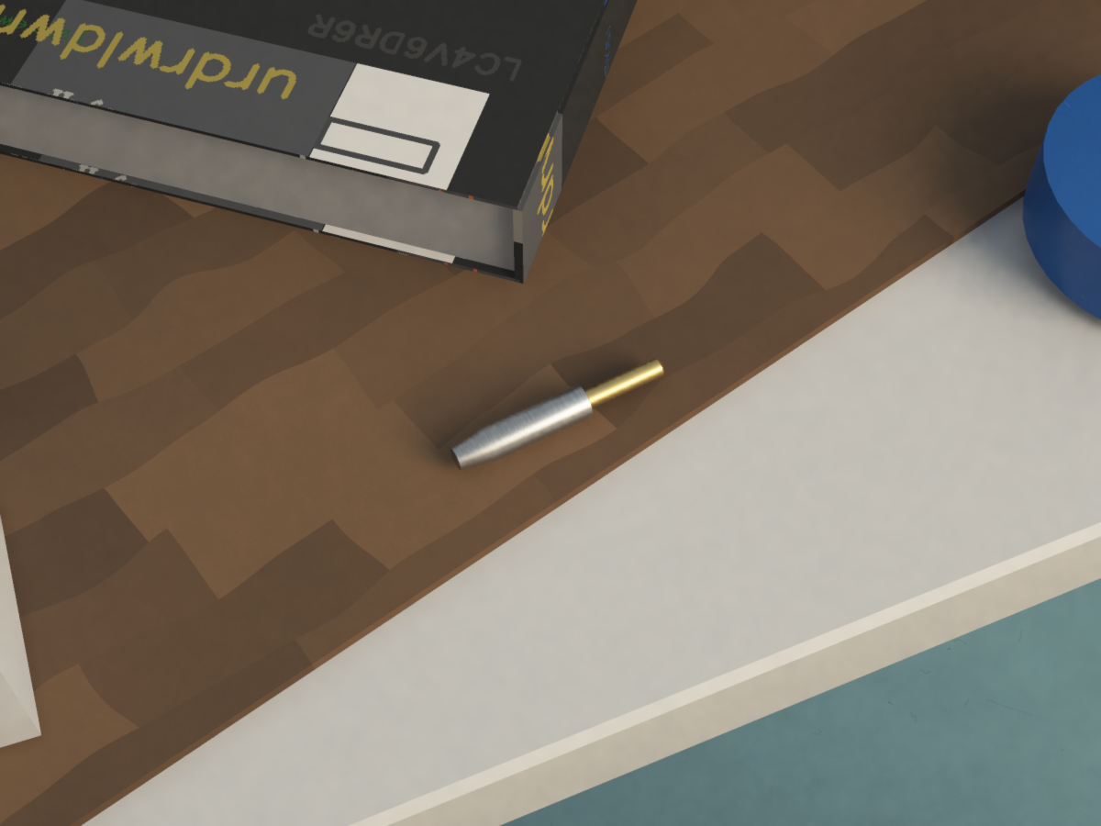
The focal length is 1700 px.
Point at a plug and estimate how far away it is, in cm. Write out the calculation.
Position in the image: (547, 418)
Endpoints: (453, 460), (663, 365)
Size in pixels = √((663 − 453)² + (460 − 365)²) = 230 px
Actual size ≈ 4.8 cm
Distance = focal length × actual size / size in pixels = 1700 × 4.8 / 230 = 35.5 cm
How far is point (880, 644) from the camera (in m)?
0.33
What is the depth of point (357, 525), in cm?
33.2
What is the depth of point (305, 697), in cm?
31.5
